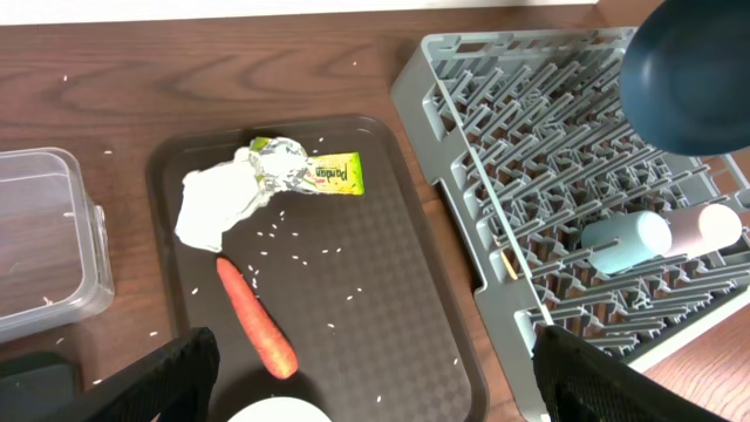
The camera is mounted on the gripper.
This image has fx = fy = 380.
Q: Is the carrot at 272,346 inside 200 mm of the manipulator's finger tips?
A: No
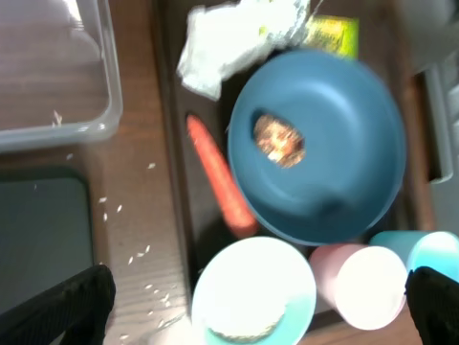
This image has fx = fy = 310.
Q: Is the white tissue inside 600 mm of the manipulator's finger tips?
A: Yes
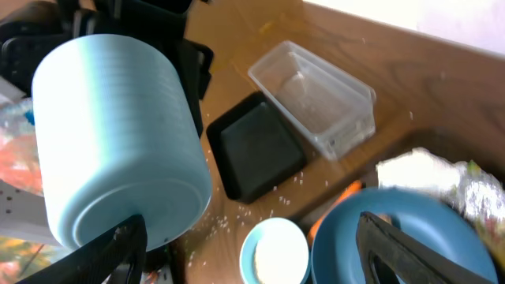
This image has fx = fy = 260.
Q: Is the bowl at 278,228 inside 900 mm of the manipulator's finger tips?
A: Yes
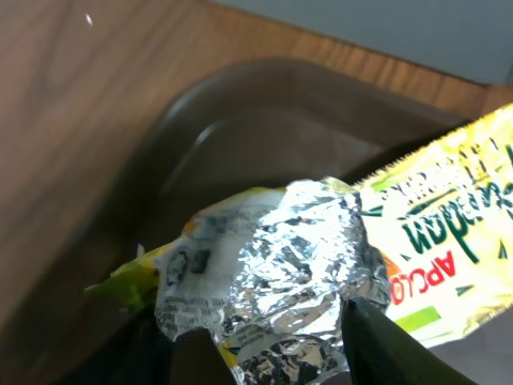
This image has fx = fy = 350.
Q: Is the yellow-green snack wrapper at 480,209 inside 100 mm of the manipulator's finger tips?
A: Yes
